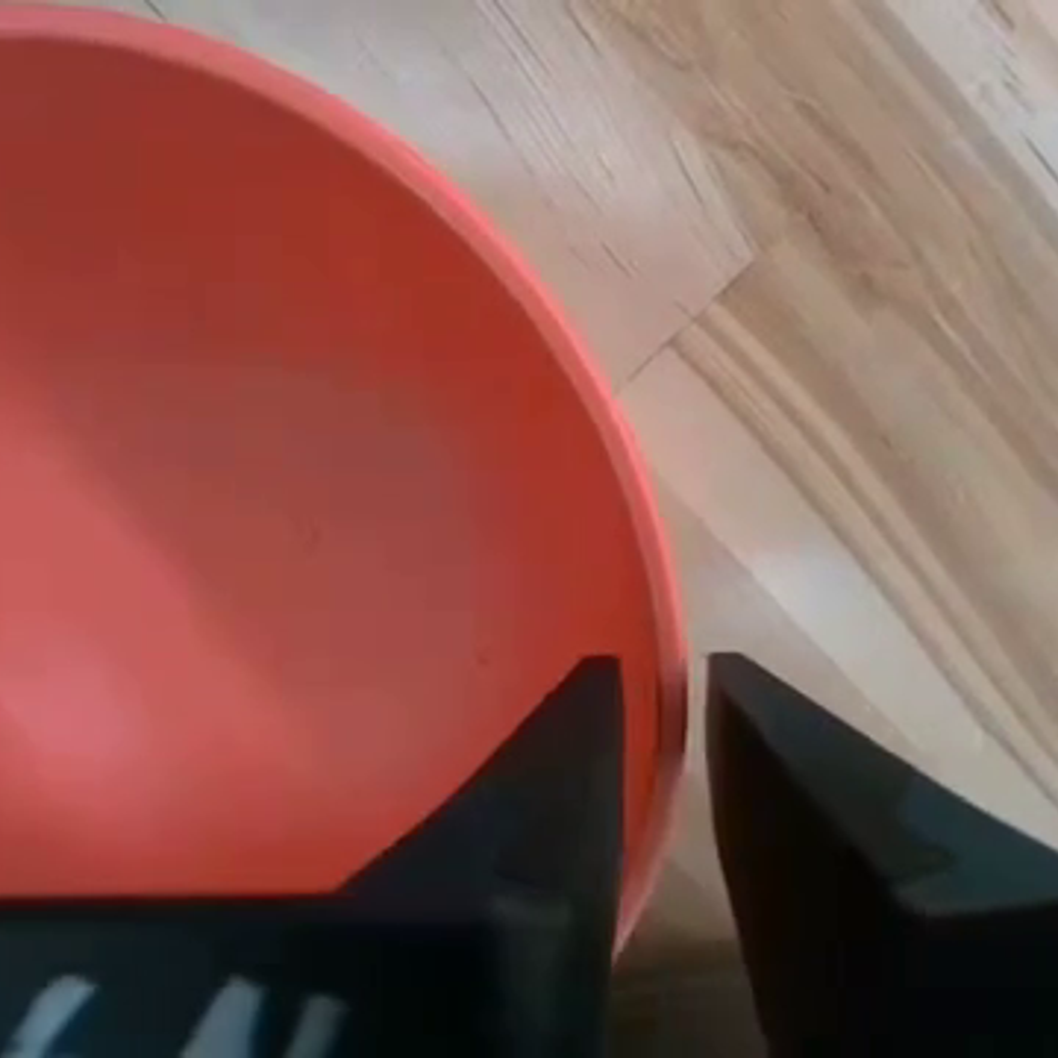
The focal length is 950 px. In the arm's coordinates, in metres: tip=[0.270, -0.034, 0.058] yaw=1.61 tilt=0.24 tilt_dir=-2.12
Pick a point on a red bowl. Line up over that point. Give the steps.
Red bowl: pixel (142, 533)
Going straight down, the gripper lands at: (713, 555)
Gap right in the image ≈ -0.097 m
Gap up in the image ≈ 0.006 m
Image right, in the arm's axes = (cos(yaw), sin(yaw)) = (cos(1.61), sin(1.61)) = (-0.039, 0.999)
Image up, in the arm's axes = (-sin(yaw), cos(yaw)) = (-0.999, -0.039)
Move = gap right · image right + gap up · image up = -0.097 · (-0.039, 0.999) + 0.006 · (-0.999, -0.039) = (-0.002, -0.097) m
Target = tip + move = (0.270, -0.034) + (-0.002, -0.097) = (0.268, -0.131) m
Distance to move = √((-0.002)² + (-0.097)²) = 0.097 m
Lined up before the move (within 0.02 m)? 0.097 ≥ 0.02, so no
